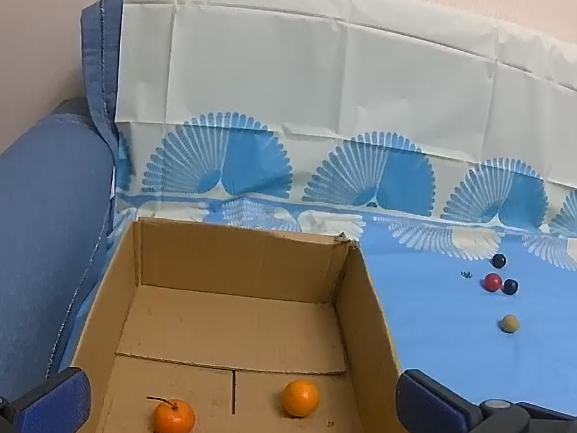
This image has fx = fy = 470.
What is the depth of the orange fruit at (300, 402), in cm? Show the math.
Real span ≈ 4.0 cm
Edges: (300, 378), (300, 417)
Apparent span = 417 - 378 = 39 px
Depth = focal length × real span / apparent span = 470 × 4.0 / 39 = 48.2 cm
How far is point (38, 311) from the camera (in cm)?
44.0
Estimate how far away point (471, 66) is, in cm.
79.1
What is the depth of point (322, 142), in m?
0.830
